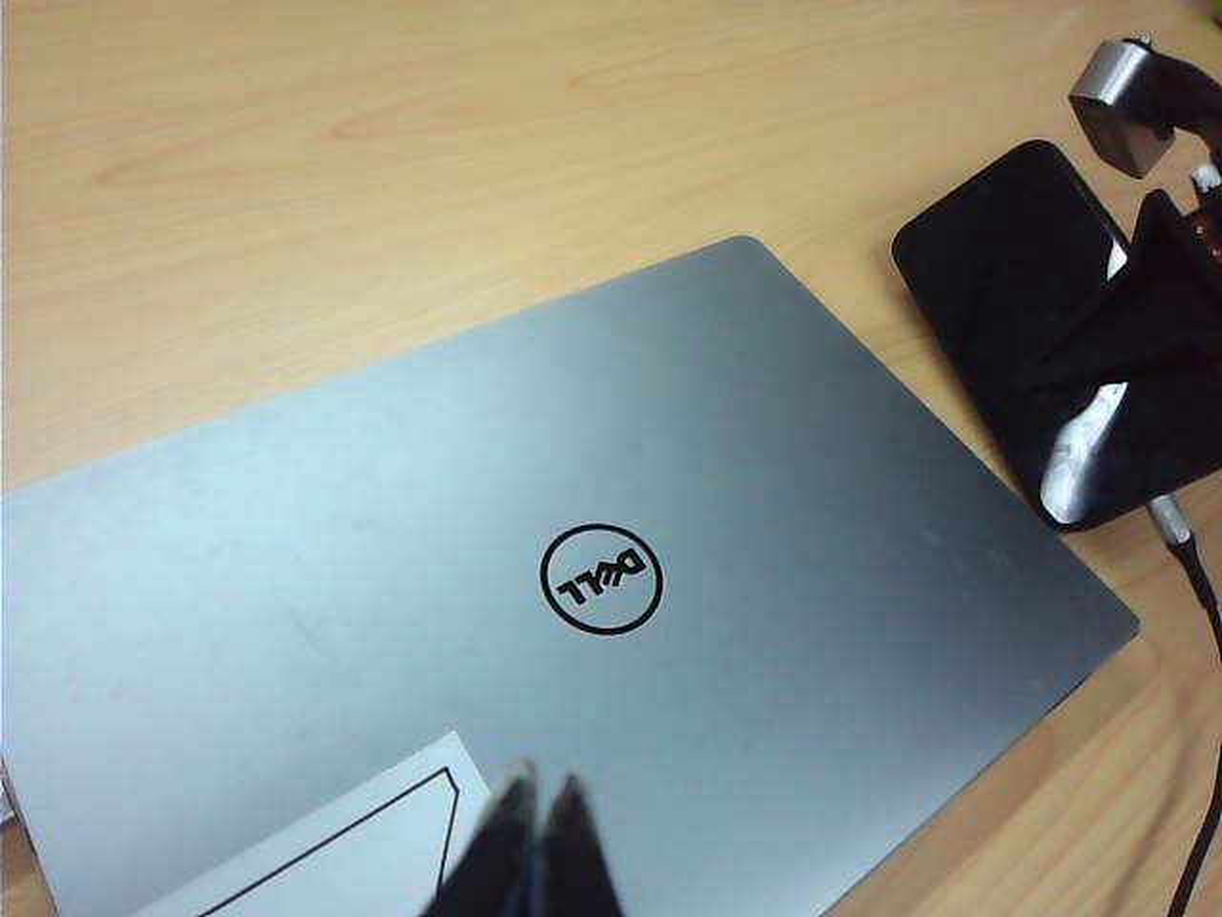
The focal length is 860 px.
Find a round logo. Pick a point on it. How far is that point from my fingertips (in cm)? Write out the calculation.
Where the fingertips would meet: at (542, 808), depth ≈ 9.5 cm
Round logo: at (600, 574), depth ≈ 28.0 cm
Forward = object depth − fingertip depth = 28.0 − 9.5 = 18.5 cm
Right of the fingertips ≈ 0.1 cm
Down from the fingertips ≈ -0.1 cm
Total distance = √(forward² + right² + down²) = √(18.5² + 0.1² + (-0.1)²) = 18.5 cm
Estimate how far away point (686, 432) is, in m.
0.321
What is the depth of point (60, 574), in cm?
24.7
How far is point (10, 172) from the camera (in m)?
0.365
